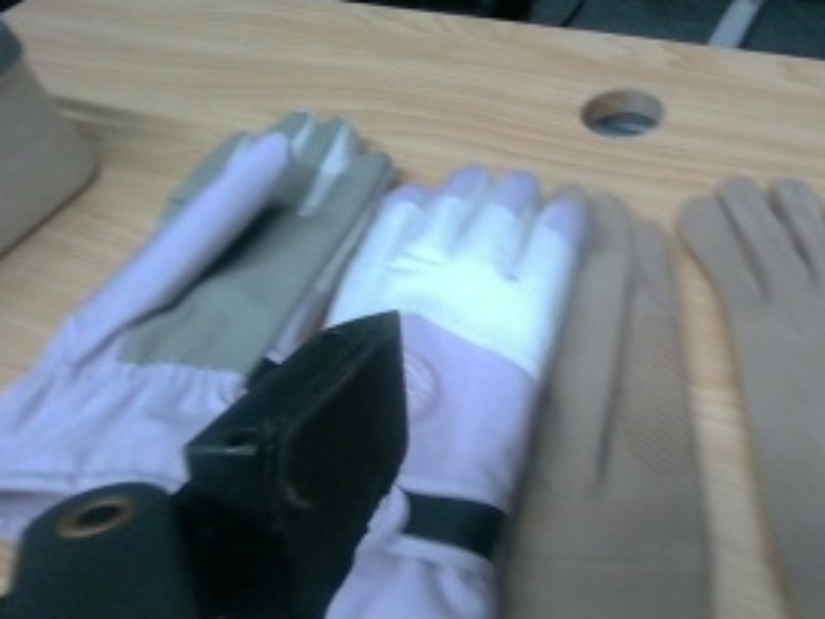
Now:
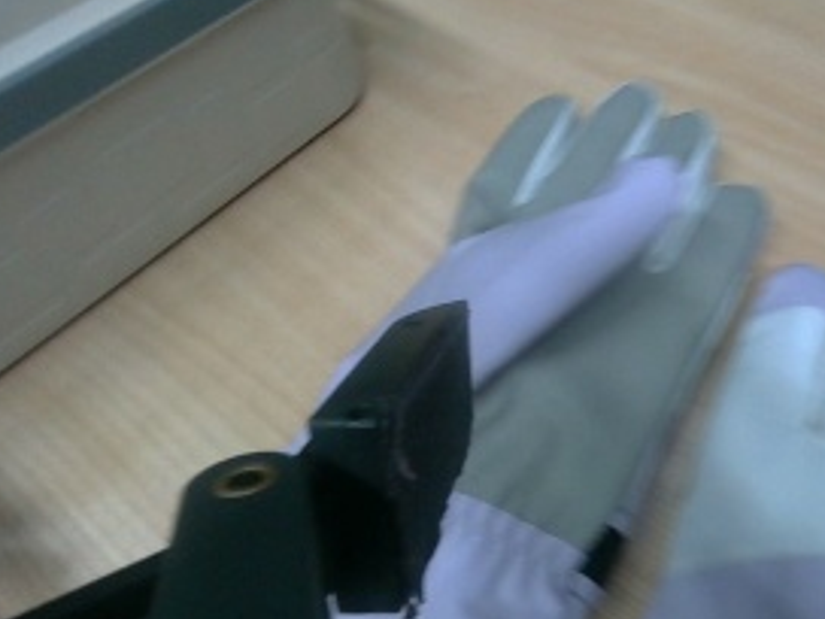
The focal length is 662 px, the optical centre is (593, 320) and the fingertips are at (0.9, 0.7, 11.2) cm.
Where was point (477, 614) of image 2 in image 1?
[162, 417]
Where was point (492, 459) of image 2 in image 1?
[181, 341]
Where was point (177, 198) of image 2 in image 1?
out of view
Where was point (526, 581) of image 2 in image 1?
[202, 398]
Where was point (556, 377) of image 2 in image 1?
[230, 286]
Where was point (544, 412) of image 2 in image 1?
[220, 307]
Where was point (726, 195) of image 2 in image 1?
[359, 160]
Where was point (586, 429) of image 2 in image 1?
[249, 310]
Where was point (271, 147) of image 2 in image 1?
[17, 215]
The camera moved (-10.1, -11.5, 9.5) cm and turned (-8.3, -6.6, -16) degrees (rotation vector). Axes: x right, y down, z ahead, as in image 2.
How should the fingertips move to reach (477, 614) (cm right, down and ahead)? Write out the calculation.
Match in image 1: (162, 417)
Lens distortion: small
Corrected for the turn = (162, 417) rotated by (8.3, 6.6, 16) degrees = (266, 214)
Disparity in y = 214 - 614 = -400 px
Pixels from centre = 214 - 320 = -106 px
Depth = (focal length × move down - pixels from centre × move ahead) / disparity = (662 × (-11.5) - (-106) × 9.5) / (-400) = (-7613 - (-1007)) / (-400) = -6606 / (-400) = 16.5 cm
Right of the camera = (x - centre x) × depth / focal length = (477 - 593) × 16.5 / 662 = -2.9 cm
Down from the camera = (y - centre y) × depth / focal length = (614 - 320) × 16.5 / 662 = 7.3 cm
From the fingertips = (right, down, depth) - fingertips = (-2.9, 7.3, 16.5) - (0.9, 0.7, 11.2) = (-3.8, 6.6, 5.3) cm
Between the fingers? no
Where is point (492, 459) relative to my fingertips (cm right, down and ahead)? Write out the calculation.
Match in image 1: (181, 341)
Lens distortion: small
Corrected for the turn = (181, 341) rotated by (8.3, 6.6, 16) degrees = (296, 148)
Disparity in y = 148 - 459 = -311 px
Pixels from centre = 148 - 320 = -172 px
Depth = (focal length × move down - pixels from centre × move ahead) / disparity = (662 × (-11.5) - (-172) × 9.5) / (-311) = (-7613 - (-1634)) / (-311) = -5979 / (-311) = 19.2 cm
Right of the camera = (x - centre x) × depth / focal length = (492 - 593) × 19.2 / 662 = -2.9 cm
Down from the camera = (y - centre y) × depth / focal length = (459 - 320) × 19.2 / 662 = 4.0 cm
From the fingertips = (right, down, depth) - fingertips = (-2.9, 4.0, 19.2) - (0.9, 0.7, 11.2) = (-3.8, 3.3, 8.0) cm
Between the fingers? no
